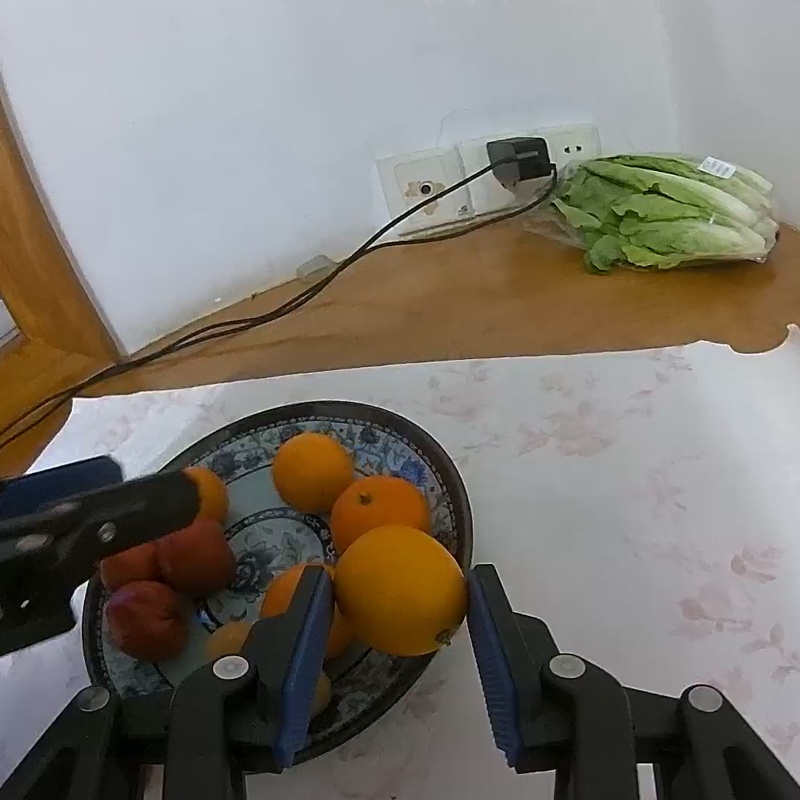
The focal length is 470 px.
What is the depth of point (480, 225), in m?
0.45
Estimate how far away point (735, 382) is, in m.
0.20
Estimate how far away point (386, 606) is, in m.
0.11
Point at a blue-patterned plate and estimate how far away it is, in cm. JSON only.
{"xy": [271, 536], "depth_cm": 19.8}
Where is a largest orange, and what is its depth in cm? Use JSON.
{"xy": [399, 587], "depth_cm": 10.9}
